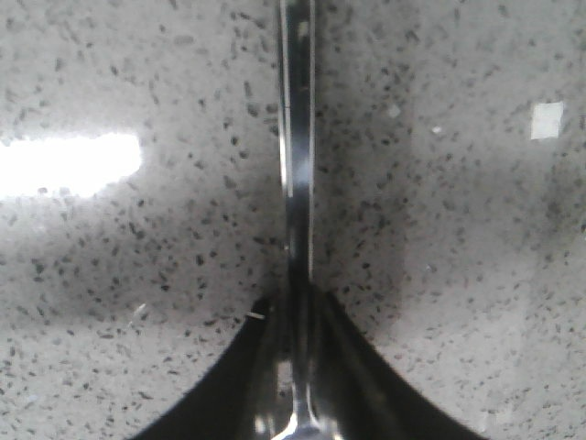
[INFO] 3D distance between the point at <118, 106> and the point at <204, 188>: 26 mm.
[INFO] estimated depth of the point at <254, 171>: 110 mm.
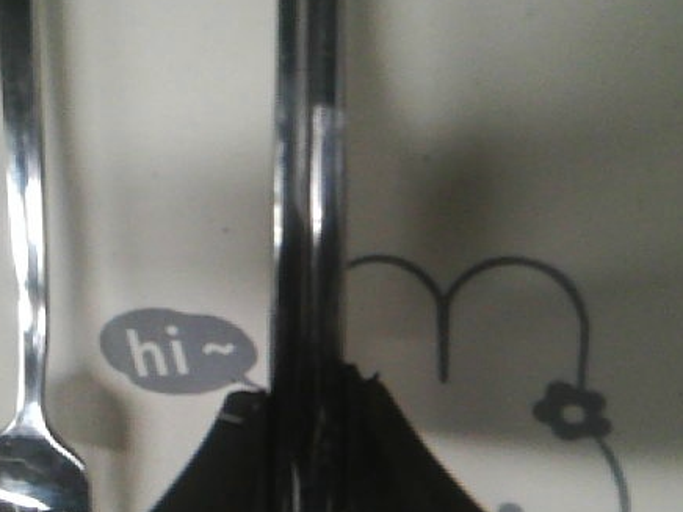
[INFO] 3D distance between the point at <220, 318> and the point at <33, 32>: 59 mm.
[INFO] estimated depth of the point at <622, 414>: 131 mm.
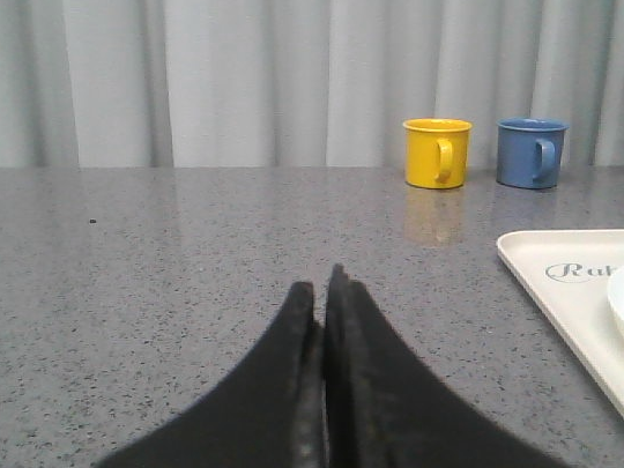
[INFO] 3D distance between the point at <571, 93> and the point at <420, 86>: 186 mm.
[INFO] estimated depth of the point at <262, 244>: 472 mm.
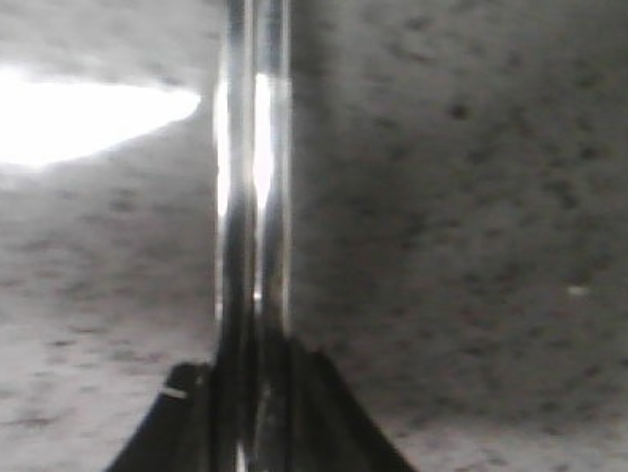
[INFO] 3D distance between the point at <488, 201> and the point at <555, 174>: 11 mm.
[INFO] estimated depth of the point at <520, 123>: 124 mm.
